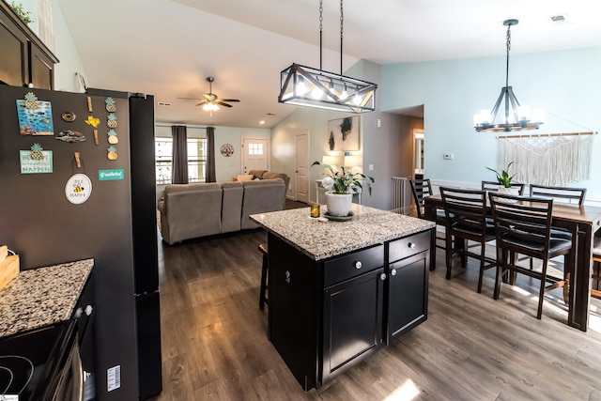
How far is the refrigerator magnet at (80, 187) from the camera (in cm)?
124.9
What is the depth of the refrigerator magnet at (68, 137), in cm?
121.0
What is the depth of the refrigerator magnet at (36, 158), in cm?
115.7
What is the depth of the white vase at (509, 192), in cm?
296.7
